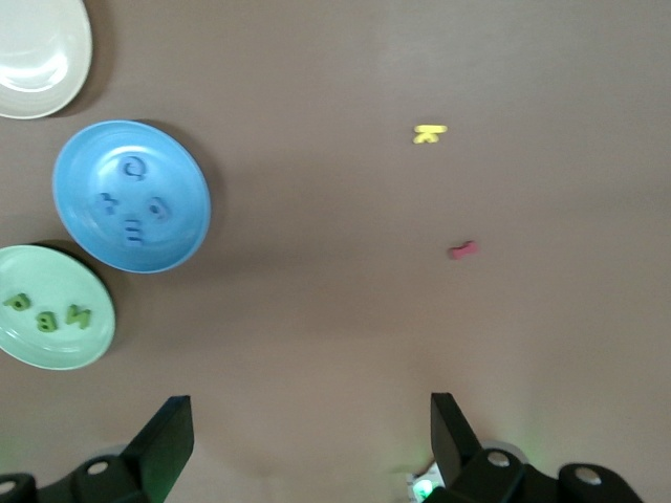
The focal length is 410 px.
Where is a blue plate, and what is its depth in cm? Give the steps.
Location: (131, 196)
Edge pixels: (73, 137), (191, 255)
Span in the image = √((191 - 73)² + (255 - 137)²) = 167 px
True span ≈ 20.1 cm
Distance = focal length × true span / span in the image = 410 × 20.1 / 167 = 49.3 cm
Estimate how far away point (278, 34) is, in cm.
46.9
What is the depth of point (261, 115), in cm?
50.1
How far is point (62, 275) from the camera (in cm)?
56.8
